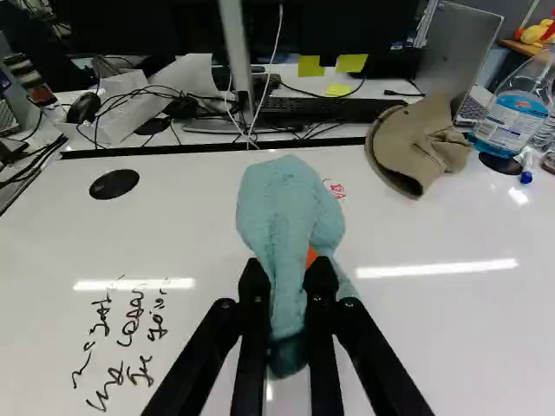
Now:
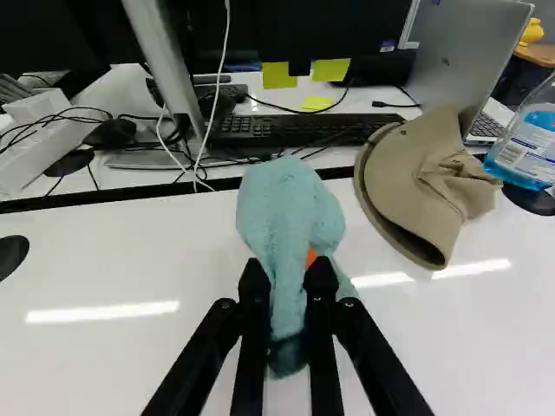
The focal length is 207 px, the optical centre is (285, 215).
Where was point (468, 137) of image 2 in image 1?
[458, 118]
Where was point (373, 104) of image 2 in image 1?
[384, 92]
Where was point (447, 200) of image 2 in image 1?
[432, 157]
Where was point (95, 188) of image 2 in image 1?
[178, 143]
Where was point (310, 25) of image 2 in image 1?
[339, 29]
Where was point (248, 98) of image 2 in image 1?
[281, 85]
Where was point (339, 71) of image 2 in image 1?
[358, 64]
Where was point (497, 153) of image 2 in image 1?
[476, 129]
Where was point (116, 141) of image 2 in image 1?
[188, 112]
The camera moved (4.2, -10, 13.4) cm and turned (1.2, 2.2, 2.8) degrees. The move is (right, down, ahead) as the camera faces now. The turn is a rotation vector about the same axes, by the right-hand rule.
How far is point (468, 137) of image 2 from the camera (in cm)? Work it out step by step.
Match in image 1: (458, 118)
Lens distortion: small
Without the rotation = (458, 118) rotated by (-1.2, -2.2, -2.8) degrees = (439, 118)
Disparity in x = 439 - 468 = -29 px
Pixels from centre = 439 - 285 = 154 px
Depth = (focal length · move right - pixels from centre · move ahead) / disparity = (207 · 4.2 - 154 · 13.4) / (-29) = (869.4 - 2063.6) / (-29) = -1194.2 / (-29) = 41.2 cm
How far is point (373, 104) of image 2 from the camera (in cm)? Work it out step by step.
Match in image 1: (384, 92)
Lens distortion: small
Without the rotation = (384, 92) rotated by (-1.2, -2.2, -2.8) degrees = (367, 95)
Disparity in y = 95 - 104 = -9 px, too small to triangulate
Depth by eye ≈ 55.4 cm
